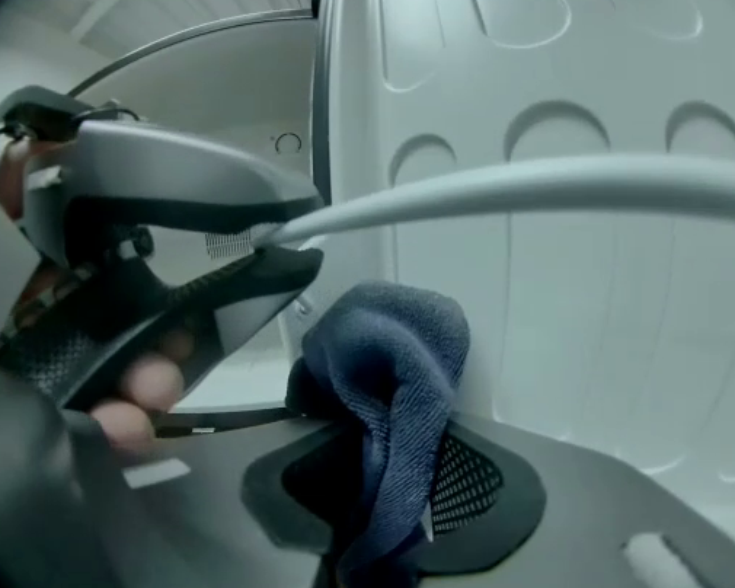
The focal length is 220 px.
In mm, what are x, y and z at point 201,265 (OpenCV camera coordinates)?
(-311, -53, 371)

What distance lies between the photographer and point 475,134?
7.7 centimetres

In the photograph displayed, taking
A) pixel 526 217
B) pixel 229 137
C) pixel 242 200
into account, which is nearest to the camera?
pixel 242 200

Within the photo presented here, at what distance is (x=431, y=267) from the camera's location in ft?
0.355

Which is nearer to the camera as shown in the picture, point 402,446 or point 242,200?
point 242,200

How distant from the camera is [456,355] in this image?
8.3 cm

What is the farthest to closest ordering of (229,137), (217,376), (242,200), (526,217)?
(229,137) > (217,376) > (526,217) > (242,200)

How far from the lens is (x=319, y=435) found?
0.071 m

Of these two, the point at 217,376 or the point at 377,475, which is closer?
the point at 377,475

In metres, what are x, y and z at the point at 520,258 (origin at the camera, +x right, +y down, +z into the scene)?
(0.061, -0.015, 0.076)

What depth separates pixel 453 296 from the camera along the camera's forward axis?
10.2 cm

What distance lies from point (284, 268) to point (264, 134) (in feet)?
1.402

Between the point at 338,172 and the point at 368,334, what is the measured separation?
0.299ft

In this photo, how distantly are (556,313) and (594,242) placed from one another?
0.032 m

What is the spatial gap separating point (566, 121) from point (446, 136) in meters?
0.053

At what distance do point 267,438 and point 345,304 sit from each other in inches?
2.38

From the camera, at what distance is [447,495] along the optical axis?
0.068 metres

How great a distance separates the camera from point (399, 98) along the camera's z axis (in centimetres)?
9.9

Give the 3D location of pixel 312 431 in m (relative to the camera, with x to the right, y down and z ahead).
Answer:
(-0.021, 0.050, 0.072)

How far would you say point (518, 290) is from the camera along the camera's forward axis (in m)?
0.078

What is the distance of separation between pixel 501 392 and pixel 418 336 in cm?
5.8

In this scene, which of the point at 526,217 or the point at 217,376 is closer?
the point at 526,217

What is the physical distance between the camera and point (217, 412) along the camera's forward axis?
0.208 meters
